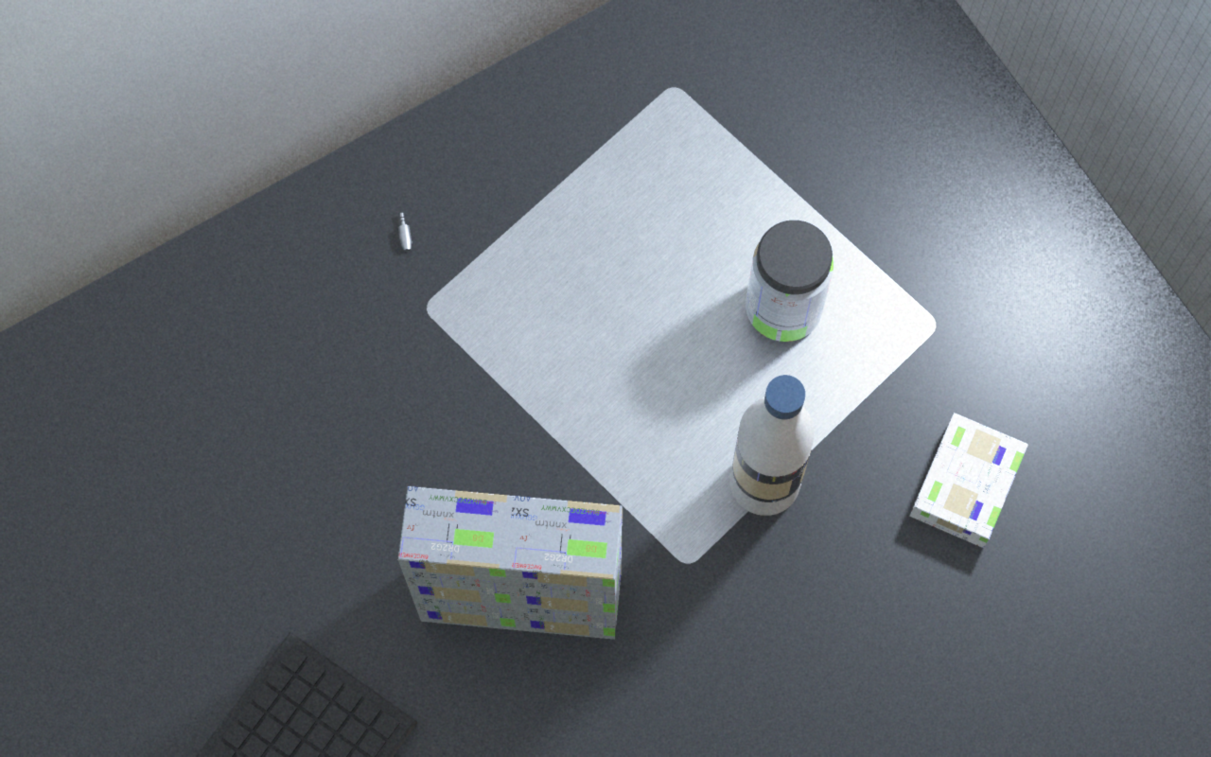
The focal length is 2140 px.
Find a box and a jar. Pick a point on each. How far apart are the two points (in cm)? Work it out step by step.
Box: pixel (969, 480), depth: about 179.5 cm
Jar: pixel (789, 280), depth: about 175.5 cm
Offset across the image: about 22.6 cm
Depth offset = 179.5 - 175.5 = 4.0 cm
Distance = sqrt(offset across the image^2 + depth offset^2) = sqrt(22.6^2 + 4.0^2) = 23.0 cm
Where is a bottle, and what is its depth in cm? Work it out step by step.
Position in the image: (772, 448)
Opposite edges: (737, 437), (810, 452)
Apparent size = sqrt((810 - 737)^2 + (452 - 437)^2) = 75 px
Actual size: about 5.9 cm
Depth = focal length * actual size / apparent size = 2140 * 5.9 / 75 = 168.3 cm
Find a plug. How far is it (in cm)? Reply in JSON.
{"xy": [405, 235], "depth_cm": 189.2}
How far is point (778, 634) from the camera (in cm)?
178.2
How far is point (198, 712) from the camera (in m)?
1.762
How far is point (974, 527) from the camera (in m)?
1.782
